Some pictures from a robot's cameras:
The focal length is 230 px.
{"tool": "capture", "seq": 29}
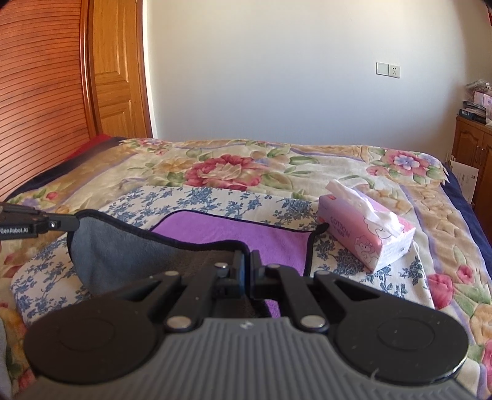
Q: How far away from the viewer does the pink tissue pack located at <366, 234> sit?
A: About 28.1 centimeters.
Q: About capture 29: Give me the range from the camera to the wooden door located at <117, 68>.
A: About 136.7 centimeters.
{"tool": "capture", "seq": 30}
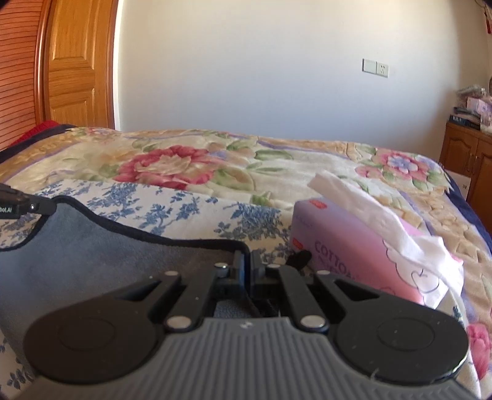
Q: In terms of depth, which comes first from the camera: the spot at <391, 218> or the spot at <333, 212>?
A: The spot at <391, 218>.
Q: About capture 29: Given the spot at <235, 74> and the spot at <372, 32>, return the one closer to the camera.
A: The spot at <372, 32>.
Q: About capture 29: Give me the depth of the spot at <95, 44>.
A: About 109.5 centimeters.
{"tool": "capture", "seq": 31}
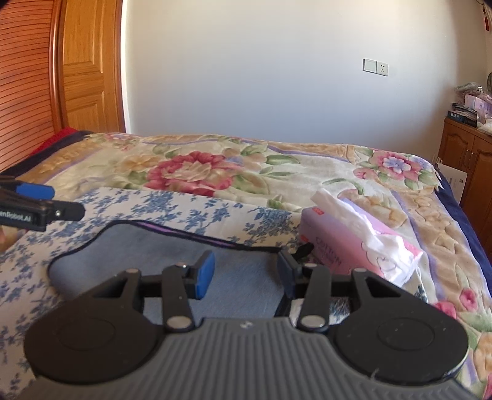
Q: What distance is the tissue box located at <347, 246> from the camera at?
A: About 23.4 centimeters.
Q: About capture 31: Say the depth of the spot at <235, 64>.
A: About 132.6 centimeters.
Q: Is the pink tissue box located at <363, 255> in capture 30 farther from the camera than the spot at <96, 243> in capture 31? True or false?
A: False.
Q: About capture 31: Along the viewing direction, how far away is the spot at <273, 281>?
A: About 24.7 centimeters.
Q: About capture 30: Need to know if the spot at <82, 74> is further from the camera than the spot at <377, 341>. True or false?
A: True.
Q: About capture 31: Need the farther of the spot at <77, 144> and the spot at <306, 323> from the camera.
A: The spot at <77, 144>.
